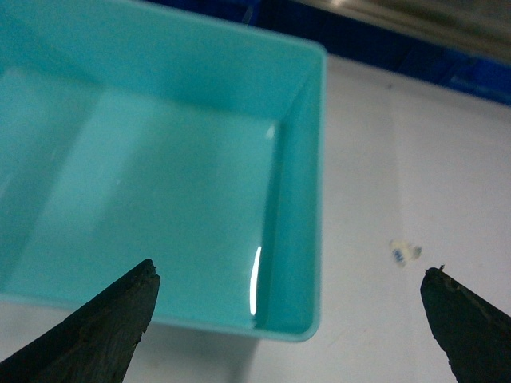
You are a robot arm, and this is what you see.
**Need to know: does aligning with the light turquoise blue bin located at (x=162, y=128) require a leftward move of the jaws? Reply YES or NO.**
YES

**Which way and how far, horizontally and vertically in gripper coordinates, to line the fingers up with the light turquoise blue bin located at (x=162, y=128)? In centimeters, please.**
left by 11.5, then down by 3.3

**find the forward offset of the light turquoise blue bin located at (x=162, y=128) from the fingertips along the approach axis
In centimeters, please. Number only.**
24.5

